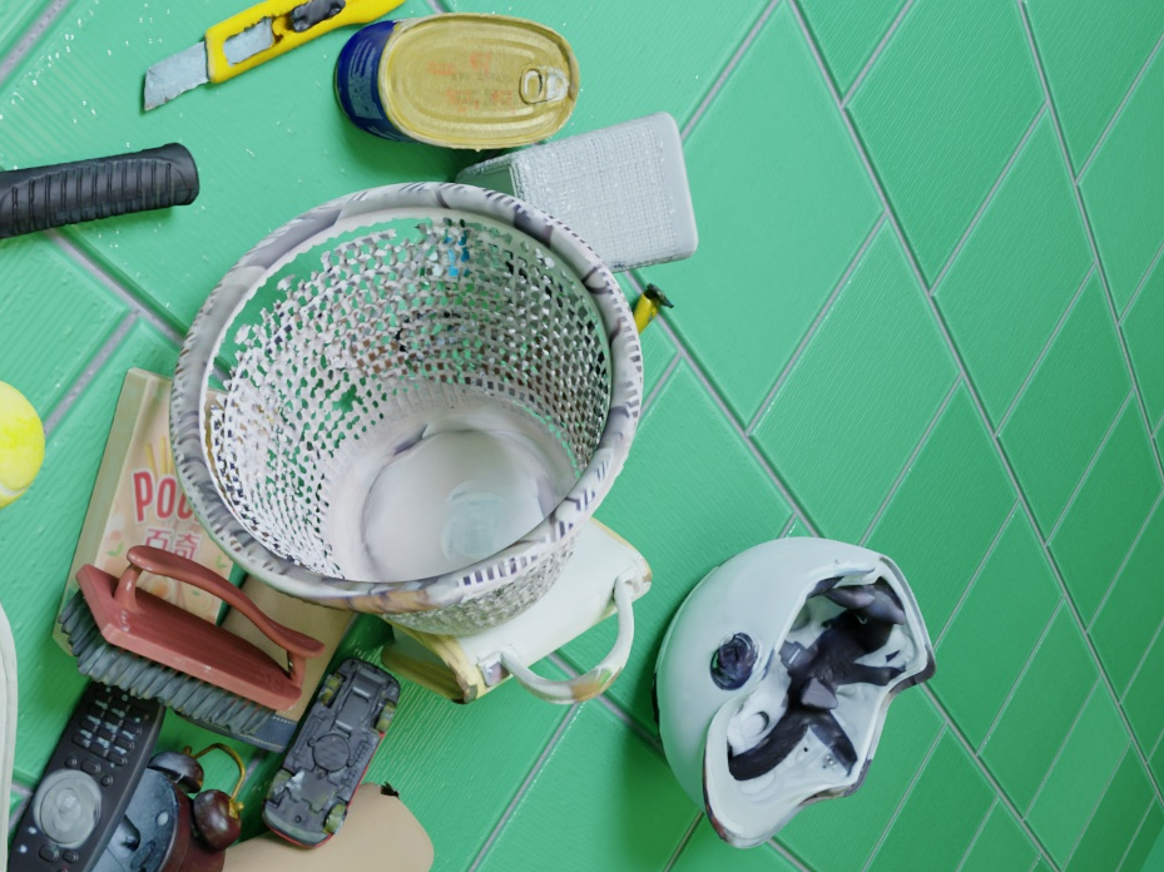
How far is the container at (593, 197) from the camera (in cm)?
70.2
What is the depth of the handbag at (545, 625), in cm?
73.0
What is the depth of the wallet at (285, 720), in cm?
70.3
